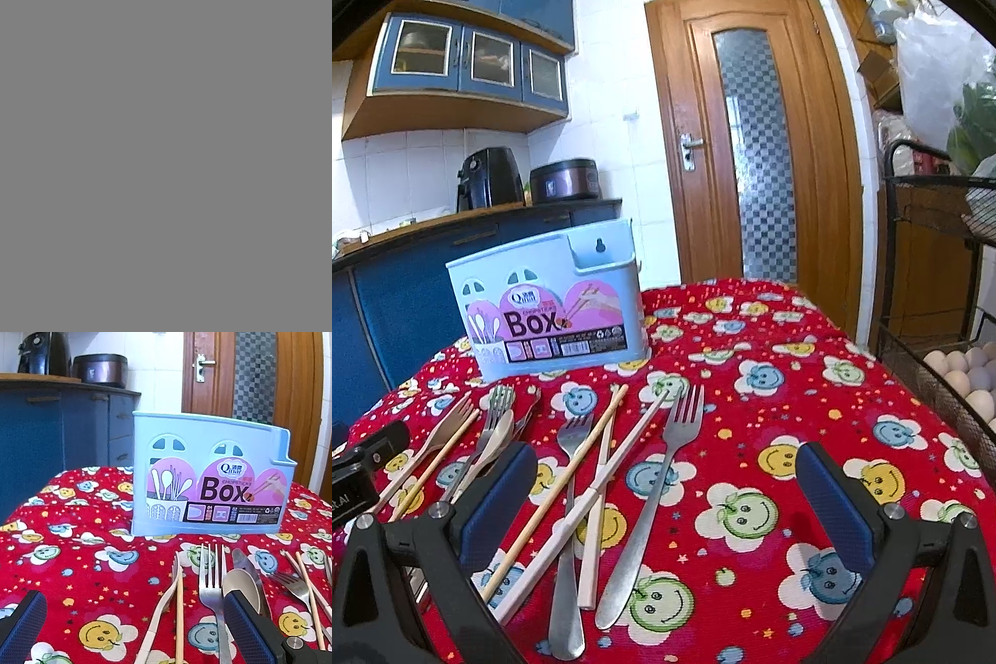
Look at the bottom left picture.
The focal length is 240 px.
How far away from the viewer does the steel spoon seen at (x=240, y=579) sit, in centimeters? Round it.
19
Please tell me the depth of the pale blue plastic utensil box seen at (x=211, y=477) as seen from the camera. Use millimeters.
241
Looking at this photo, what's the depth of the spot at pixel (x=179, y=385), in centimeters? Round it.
135
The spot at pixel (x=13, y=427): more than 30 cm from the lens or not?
yes
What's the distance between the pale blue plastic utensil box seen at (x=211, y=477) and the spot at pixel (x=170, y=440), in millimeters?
55
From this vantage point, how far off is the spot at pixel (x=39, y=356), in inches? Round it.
31
